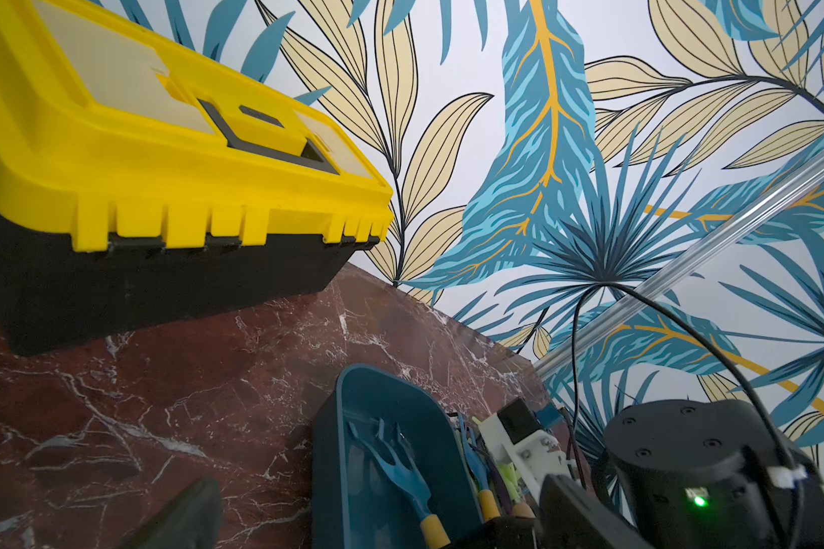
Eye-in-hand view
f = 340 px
to get centred horizontally in the frame, the toolbox located at [159, 155] needs to go right.
Which way the rake located at [391, 470] moves to reach the toolbox located at [159, 155], left or right in the image: left.
Toward the toolbox located at [159, 155], the rake located at [391, 470] must move in the image in this vertical direction: up.
